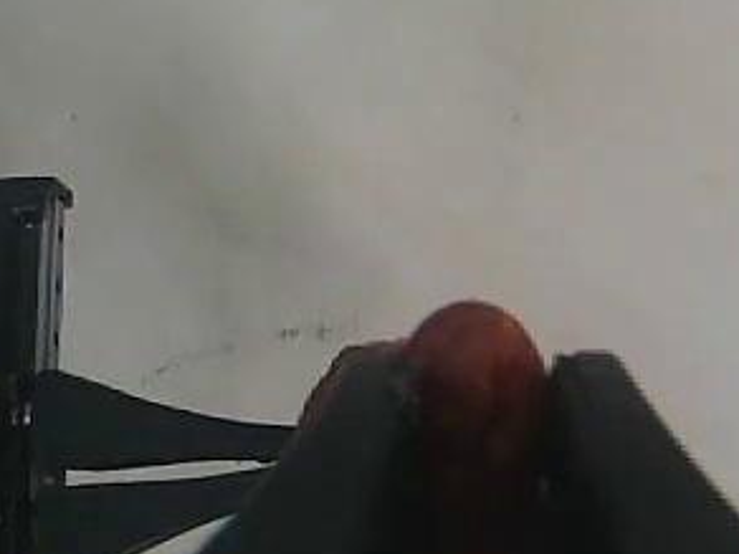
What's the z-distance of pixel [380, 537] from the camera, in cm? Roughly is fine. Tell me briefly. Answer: Depth: 9 centimetres.
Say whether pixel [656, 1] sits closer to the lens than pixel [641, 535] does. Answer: no
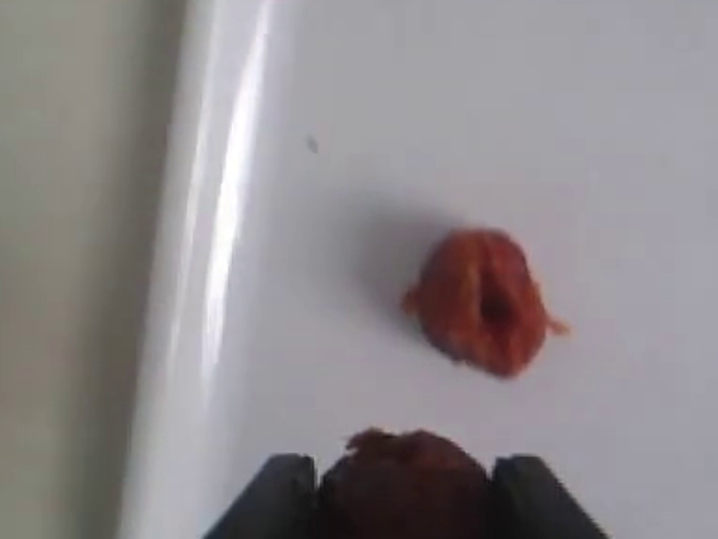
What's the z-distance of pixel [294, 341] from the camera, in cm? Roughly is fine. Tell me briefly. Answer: Depth: 20 centimetres.
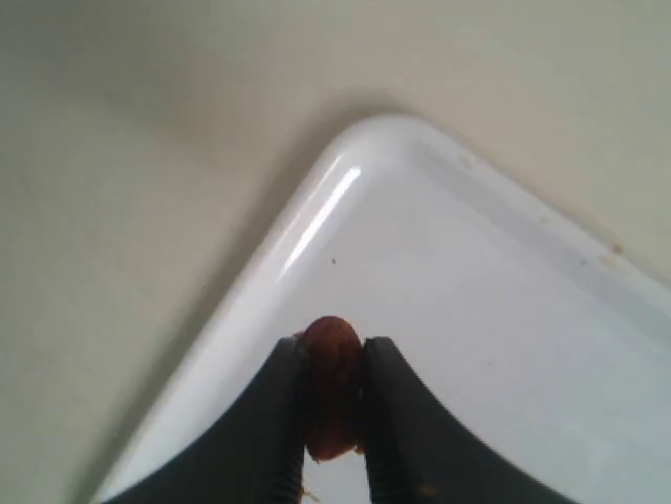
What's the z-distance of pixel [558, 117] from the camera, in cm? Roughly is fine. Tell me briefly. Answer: Depth: 19 centimetres.
